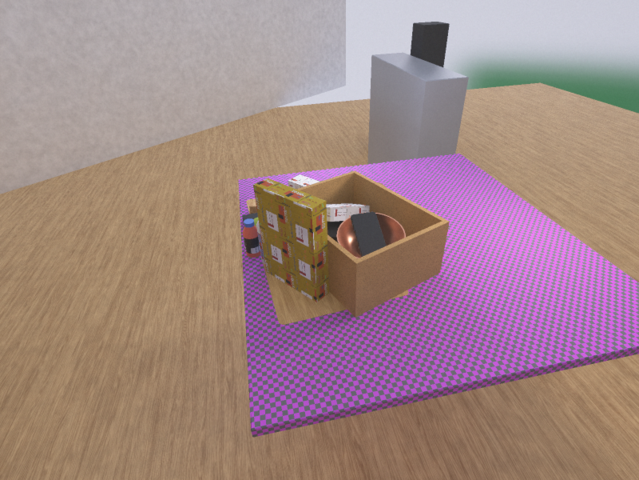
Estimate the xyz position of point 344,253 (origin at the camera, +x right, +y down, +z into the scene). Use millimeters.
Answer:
(58, 31, 868)

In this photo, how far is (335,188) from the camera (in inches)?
47.94

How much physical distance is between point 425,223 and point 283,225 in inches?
15.37

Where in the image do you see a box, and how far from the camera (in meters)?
(294,237), 0.914 meters

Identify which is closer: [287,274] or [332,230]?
[287,274]

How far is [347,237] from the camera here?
3.381 feet

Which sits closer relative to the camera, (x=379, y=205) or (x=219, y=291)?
(x=379, y=205)

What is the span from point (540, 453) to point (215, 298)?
1655 mm

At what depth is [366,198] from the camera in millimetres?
1222

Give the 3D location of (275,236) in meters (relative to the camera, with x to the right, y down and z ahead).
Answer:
(-0.113, -0.009, 0.969)

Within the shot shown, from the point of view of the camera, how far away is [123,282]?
7.467ft

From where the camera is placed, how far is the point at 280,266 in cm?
102.2

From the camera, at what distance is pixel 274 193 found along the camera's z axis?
2.918 feet

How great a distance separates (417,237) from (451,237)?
34.1 cm

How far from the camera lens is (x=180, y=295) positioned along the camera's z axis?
2.161 metres

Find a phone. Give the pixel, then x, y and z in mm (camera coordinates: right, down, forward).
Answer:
[367,233], at (128, -18, 994)

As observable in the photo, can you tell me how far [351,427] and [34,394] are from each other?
140.7 cm

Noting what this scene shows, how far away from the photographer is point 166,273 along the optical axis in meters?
2.337

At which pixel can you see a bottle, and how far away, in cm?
(251,238), 111.3 cm

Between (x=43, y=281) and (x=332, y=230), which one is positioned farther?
(x=43, y=281)
